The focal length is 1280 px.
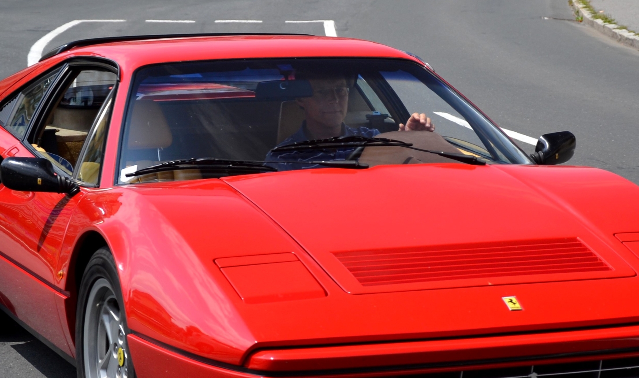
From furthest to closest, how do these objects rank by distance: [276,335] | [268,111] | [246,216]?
1. [268,111]
2. [246,216]
3. [276,335]

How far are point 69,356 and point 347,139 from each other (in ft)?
4.01

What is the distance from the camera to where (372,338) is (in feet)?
10.8

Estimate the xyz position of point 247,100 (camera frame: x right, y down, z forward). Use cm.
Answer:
(-26, -32, 472)

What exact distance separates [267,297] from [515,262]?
0.73 m

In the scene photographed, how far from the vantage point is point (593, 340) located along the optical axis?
3.36 meters

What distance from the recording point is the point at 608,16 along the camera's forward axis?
2017 cm

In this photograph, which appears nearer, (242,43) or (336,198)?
(336,198)

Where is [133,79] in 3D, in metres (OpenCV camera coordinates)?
(-0.67, -0.39, 4.68)

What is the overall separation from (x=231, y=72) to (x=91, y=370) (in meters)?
1.27

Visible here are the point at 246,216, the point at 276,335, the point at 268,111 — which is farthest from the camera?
the point at 268,111

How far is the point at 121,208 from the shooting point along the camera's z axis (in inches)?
159

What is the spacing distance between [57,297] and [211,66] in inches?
40.8

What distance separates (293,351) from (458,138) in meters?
1.84

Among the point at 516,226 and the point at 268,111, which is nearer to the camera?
the point at 516,226

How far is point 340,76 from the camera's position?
4.88 meters

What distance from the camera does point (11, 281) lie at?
193 inches

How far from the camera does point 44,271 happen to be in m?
4.50

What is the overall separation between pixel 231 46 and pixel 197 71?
11.5 inches

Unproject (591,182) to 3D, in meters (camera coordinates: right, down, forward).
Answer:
(0.95, -0.02, 4.42)

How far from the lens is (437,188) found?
13.7 feet

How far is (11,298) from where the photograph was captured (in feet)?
16.3

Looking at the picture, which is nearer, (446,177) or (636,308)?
(636,308)
